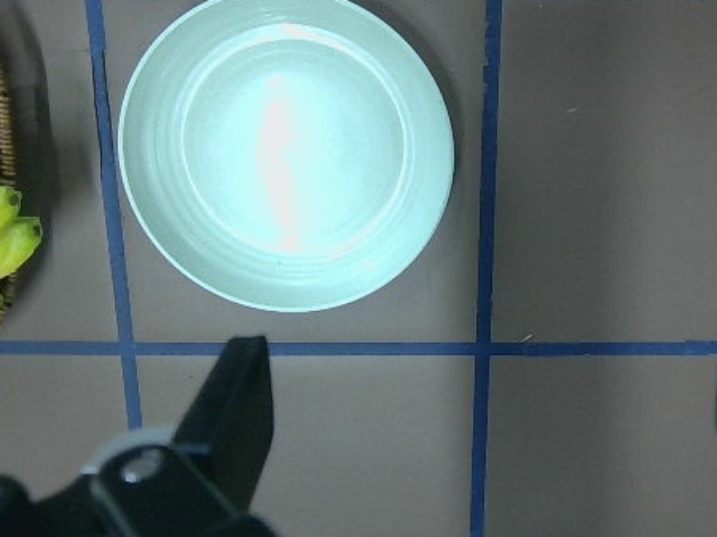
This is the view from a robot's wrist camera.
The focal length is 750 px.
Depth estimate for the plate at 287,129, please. The estimated depth of the plate at 287,129 from the camera is 458 mm.
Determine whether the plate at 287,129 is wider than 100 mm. yes
